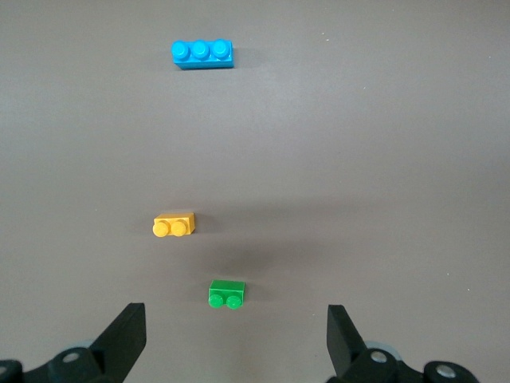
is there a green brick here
Yes
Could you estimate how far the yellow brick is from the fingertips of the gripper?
That's about 383 mm.
